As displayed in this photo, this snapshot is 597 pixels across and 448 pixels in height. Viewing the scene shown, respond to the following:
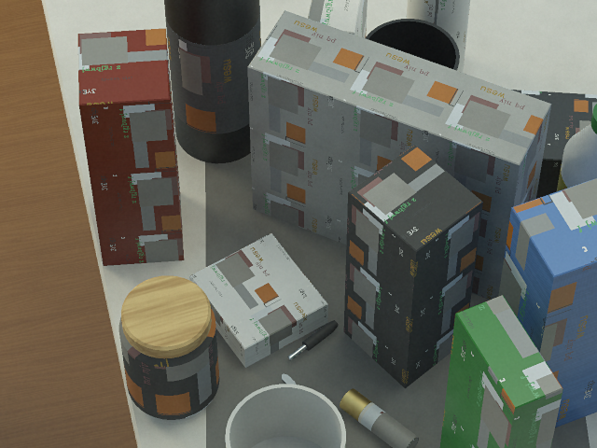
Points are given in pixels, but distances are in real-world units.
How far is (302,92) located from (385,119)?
0.225 ft

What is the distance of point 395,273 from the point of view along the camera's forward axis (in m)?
1.359

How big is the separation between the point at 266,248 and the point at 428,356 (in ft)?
0.528

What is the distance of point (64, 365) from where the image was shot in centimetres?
221.8

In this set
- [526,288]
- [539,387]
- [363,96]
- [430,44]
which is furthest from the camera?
[430,44]

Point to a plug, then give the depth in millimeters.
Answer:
(315,338), 1478 millimeters

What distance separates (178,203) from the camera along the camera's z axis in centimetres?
147.2

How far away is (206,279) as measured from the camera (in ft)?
4.883

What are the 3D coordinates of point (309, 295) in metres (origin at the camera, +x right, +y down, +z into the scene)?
(0.008, 0.056, 1.479)

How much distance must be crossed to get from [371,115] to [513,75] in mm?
294

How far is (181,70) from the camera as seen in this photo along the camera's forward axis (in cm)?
151.3

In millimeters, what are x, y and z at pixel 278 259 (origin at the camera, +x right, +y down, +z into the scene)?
(-16, 28, 1500)

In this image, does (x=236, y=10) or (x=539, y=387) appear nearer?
(x=539, y=387)

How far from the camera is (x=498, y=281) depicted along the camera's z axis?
1.484 m

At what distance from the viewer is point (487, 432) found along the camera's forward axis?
129.6cm

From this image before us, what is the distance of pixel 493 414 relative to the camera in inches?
49.97

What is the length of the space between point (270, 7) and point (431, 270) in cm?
43.7

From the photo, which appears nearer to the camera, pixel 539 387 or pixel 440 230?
pixel 539 387
